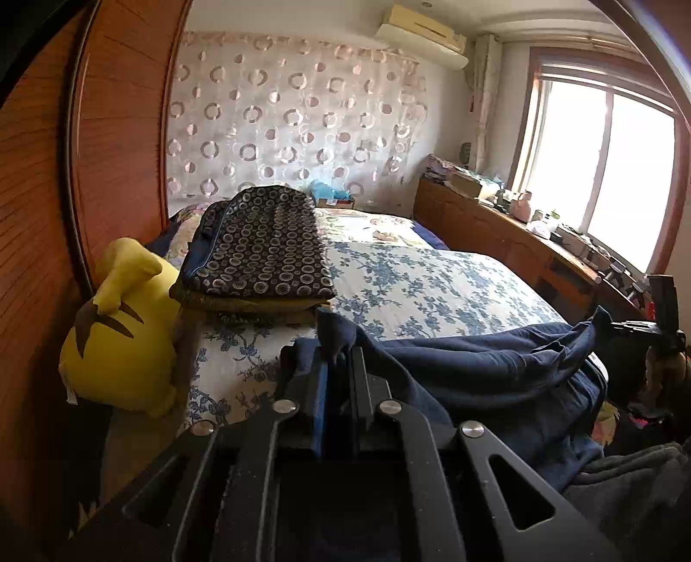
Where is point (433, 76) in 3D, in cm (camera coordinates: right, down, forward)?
(85.1, -194.4, 171.9)

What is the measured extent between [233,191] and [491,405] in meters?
2.188

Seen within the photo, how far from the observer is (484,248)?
66.76 inches

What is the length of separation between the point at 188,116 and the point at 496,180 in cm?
251.1

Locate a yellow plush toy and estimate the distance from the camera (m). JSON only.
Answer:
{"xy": [116, 337], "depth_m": 0.320}

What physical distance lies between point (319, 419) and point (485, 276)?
56.6cm

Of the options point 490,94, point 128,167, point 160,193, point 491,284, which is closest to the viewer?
point 491,284

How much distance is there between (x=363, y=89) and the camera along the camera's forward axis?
171.0cm

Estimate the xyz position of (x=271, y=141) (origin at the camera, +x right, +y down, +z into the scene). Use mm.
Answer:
(-527, -1169, 1797)

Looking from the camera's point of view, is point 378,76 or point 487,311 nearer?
point 487,311

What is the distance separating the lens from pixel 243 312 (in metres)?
0.274

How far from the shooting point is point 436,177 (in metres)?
2.138

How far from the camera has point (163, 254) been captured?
0.782 metres

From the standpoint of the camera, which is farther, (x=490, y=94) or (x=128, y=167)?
(x=490, y=94)

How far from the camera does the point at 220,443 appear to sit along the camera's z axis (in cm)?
6.3

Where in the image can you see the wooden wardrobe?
(39, 215)

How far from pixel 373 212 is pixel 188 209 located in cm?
162.0

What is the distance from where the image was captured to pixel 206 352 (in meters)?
0.245

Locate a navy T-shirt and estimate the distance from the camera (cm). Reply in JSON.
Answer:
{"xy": [488, 368], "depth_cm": 21.6}

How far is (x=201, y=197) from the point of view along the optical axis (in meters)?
1.872
